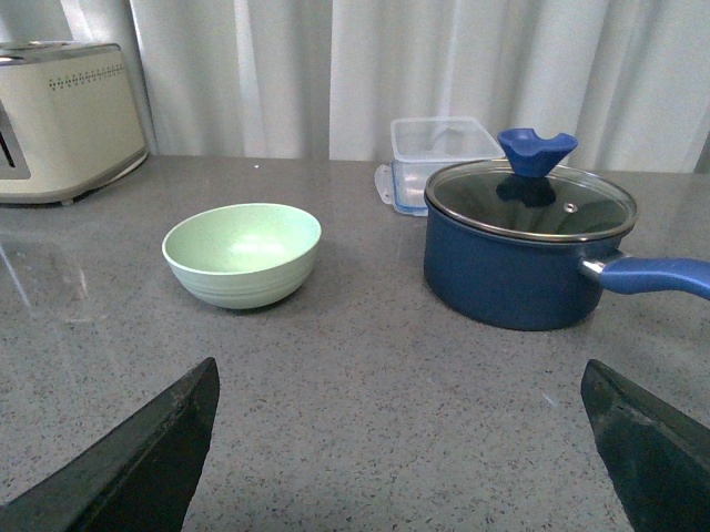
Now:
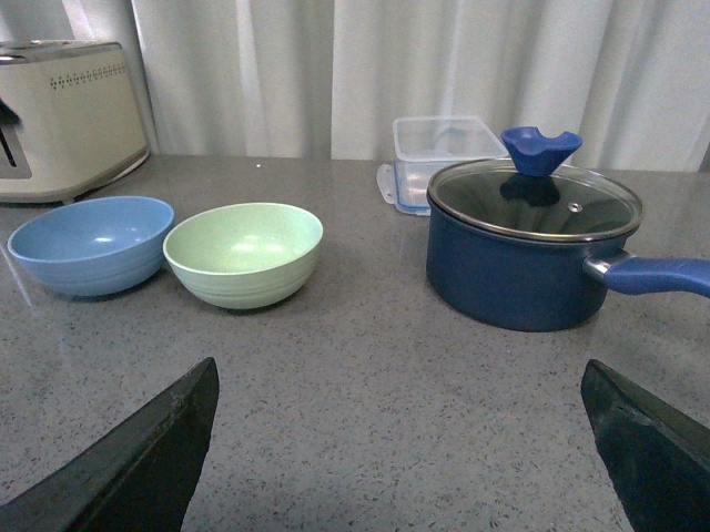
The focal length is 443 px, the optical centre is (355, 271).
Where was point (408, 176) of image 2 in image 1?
[406, 177]
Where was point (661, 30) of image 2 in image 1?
[656, 32]
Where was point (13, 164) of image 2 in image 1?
[12, 165]
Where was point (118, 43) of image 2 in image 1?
[116, 44]
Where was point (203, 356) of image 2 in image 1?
[202, 355]
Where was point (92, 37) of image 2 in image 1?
[91, 38]
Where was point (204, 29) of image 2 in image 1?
[203, 30]
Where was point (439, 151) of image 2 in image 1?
[437, 152]
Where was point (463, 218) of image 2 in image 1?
[459, 219]
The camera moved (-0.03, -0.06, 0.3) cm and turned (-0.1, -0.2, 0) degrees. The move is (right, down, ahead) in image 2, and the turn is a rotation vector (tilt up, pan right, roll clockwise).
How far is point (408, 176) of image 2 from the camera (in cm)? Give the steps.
In image 1: (406, 177)
Lens distortion: small
With the camera's turn undone = (406, 177) rotated by (0.1, 0.2, 0) degrees = (408, 176)
Shift in x = 408 - 408 = 0 px, too small to triangulate
Depth ~ 52.7 cm
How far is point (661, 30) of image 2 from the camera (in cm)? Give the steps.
In image 1: (656, 32)
Lens distortion: small
With the camera's turn undone = (656, 32) rotated by (0.1, 0.2, 0) degrees = (659, 30)
Shift in x = 659 - 661 = -2 px, too small to triangulate
Depth ~ 61.0 cm
